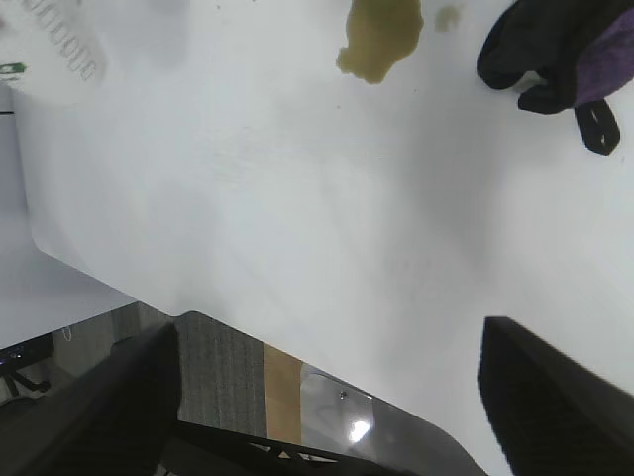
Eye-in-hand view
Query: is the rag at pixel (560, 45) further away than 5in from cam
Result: Yes.
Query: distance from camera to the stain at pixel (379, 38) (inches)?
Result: 14.3in.
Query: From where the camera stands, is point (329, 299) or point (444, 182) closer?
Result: Point (444, 182).
